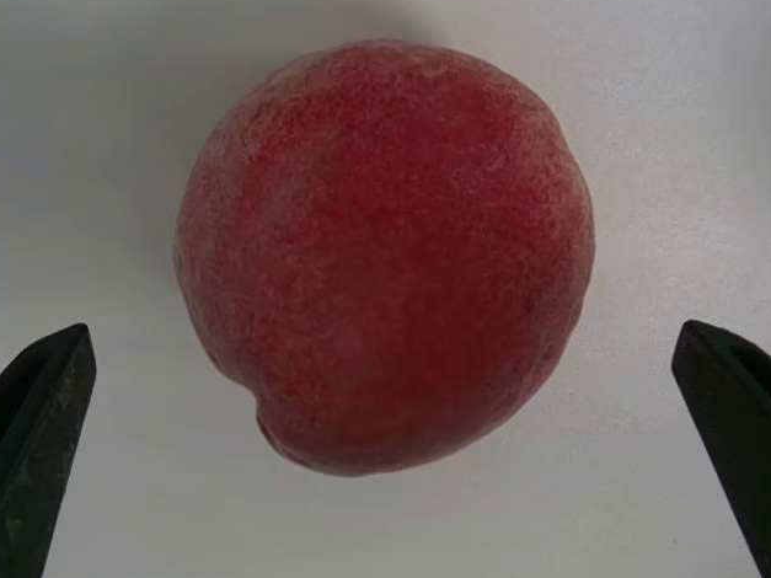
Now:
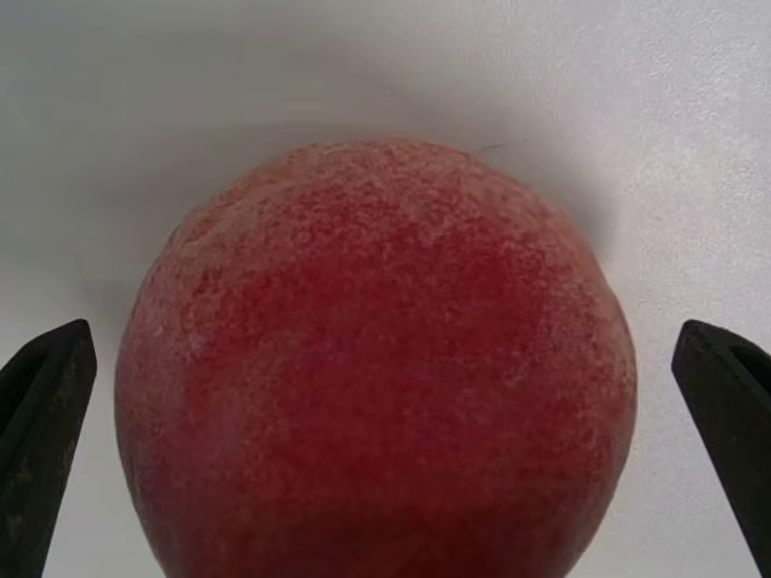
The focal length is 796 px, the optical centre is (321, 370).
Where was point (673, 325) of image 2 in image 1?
[634, 245]
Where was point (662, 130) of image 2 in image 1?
[617, 71]
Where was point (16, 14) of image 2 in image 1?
out of view
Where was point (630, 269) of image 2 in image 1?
[596, 193]
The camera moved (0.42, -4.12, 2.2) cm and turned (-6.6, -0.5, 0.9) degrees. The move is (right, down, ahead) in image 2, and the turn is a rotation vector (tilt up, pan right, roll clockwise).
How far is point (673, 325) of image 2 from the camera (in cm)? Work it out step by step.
In image 1: (634, 245)
Lens distortion: small
Without the rotation = (634, 245) rotated by (6.6, 0.5, -0.9) degrees = (647, 143)
Parallax in y = 143 - 325 = -182 px
Pixels from centre = 143 - 370 = -227 px
Depth = (focal length * move down - pixels from centre * move ahead) / parallax = (796 * (-4.12) - (-227) * 2.2) / (-182) = (-3279.52 - (-499.4)) / (-182) = -2780.12 / (-182) = 15.3 cm
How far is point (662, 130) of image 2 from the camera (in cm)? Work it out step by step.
In image 1: (617, 71)
Lens distortion: small
Without the rotation = (617, 71) rotated by (6.6, 0.5, -0.9) degrees = (635, -45)
Parallax in y = -45 - 130 = -175 px
Pixels from centre = -45 - 370 = -415 px
Depth = (focal length * move down - pixels from centre * move ahead) / parallax = (796 * (-4.12) - (-415) * 2.2) / (-175) = (-3279.52 - (-913)) / (-175) = -2366.52 / (-175) = 13.5 cm
